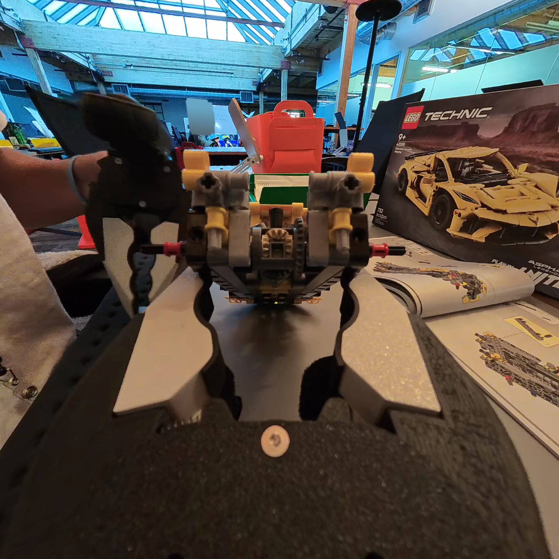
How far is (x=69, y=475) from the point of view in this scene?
0.048m

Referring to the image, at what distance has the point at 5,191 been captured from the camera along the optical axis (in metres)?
0.283

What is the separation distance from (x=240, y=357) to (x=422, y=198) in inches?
19.33

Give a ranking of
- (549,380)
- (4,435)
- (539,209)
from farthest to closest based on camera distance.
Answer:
(539,209) → (549,380) → (4,435)

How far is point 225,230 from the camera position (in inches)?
3.53

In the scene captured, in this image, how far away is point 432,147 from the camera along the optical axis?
0.461 meters

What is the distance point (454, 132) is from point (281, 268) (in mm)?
518

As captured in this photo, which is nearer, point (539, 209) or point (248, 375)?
point (248, 375)

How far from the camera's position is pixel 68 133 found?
2.747 ft

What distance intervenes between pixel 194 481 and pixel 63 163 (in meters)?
0.394

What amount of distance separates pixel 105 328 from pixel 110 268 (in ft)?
0.236

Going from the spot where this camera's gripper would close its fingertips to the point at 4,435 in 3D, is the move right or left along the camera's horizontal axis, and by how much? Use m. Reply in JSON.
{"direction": "left", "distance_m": 0.202}

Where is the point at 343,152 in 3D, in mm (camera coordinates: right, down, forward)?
(945, -1866, 3436)

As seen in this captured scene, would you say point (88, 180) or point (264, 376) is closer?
point (264, 376)

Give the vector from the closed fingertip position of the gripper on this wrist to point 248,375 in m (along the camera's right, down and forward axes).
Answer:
(-0.029, 0.107, 0.072)

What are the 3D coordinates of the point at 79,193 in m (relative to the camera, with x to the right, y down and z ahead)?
(-0.253, -0.110, 0.298)

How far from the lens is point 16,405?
0.187 meters

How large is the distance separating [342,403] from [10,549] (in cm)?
6.7

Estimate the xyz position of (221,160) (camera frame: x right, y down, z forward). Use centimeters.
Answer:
(-70.7, -145.9, 287.1)

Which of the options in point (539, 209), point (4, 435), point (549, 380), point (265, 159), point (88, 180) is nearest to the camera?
point (4, 435)

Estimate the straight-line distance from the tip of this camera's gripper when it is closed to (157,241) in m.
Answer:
0.145

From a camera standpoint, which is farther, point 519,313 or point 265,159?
point 265,159

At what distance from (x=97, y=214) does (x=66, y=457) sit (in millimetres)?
225

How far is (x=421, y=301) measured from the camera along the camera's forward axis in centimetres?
28.2

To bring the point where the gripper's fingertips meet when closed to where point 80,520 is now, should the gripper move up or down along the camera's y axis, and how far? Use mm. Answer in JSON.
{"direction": "down", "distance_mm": 56}

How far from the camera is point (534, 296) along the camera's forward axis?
1.160 ft

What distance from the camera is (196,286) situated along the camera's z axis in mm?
104
